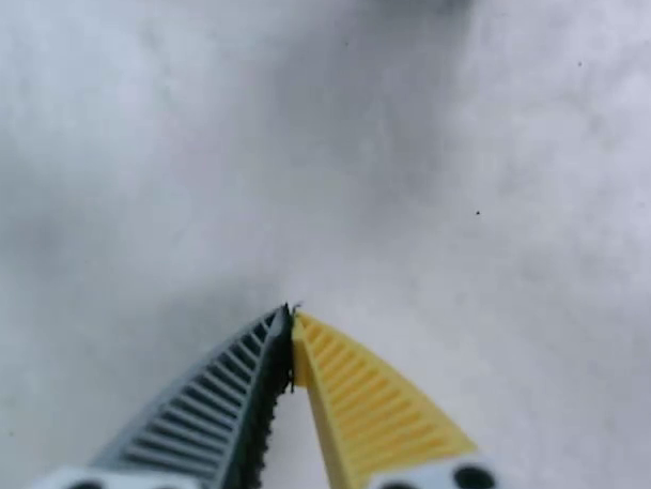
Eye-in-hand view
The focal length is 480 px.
<question>What's the camera depth reading for the point at (366, 360)?
[A] 2 inches
[B] 4 inches
[C] 3 inches</question>
<answer>B</answer>
<question>In this picture, how far from the camera is the point at (430, 231)?
[A] 4 inches
[B] 6 inches</question>
<answer>B</answer>
<question>Where along the depth axis is the point at (336, 277), counting from the camera?
[A] 6 inches
[B] 14 inches
[C] 30 inches
[D] 3 inches</question>
<answer>A</answer>
<question>depth check: the point at (210, 287) vs the point at (370, 426), which is farther
[A] the point at (210, 287)
[B] the point at (370, 426)</question>
<answer>A</answer>
<question>How distant is the point at (293, 214) from the point at (366, 360), in inches? A rough figure will do.</question>
<answer>3 inches</answer>
<question>Estimate the distance from the camera to the point at (125, 314).
[A] 3 inches
[B] 6 inches</question>
<answer>B</answer>
<question>Say whether the point at (293, 214) is located less than 2.8 inches from the camera that shot this.
[A] No
[B] Yes</question>
<answer>A</answer>
